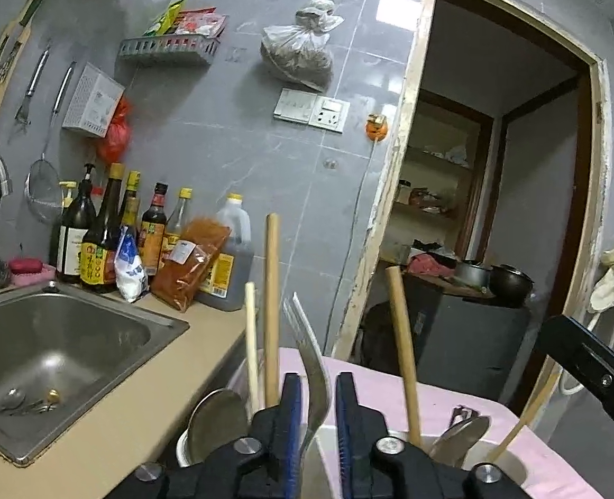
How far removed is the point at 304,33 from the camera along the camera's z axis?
0.660m

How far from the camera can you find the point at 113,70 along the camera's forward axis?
659 millimetres

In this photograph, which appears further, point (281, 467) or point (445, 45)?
point (445, 45)

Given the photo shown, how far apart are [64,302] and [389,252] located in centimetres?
183.4

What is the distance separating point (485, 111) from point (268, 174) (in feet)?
6.260

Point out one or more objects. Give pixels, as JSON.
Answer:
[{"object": "sink", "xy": [33, 345]}, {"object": "fork", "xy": [310, 366]}]

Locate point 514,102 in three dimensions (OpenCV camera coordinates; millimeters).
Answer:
(1314, -1021, 1644)

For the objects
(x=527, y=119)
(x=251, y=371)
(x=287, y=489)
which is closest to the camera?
(x=287, y=489)

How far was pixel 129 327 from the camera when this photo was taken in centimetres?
50.7

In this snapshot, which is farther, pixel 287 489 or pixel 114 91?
pixel 114 91

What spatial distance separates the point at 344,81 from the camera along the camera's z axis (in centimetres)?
74.2

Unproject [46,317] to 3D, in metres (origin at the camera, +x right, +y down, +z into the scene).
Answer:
(-0.519, 0.110, 0.480)

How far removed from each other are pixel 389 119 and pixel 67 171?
0.796 meters

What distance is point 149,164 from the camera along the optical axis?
76.5 centimetres

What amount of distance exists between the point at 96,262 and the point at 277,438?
2.067ft

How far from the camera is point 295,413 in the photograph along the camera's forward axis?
9.2 cm

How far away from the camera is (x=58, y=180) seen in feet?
1.944

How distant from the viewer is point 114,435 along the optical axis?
223 mm
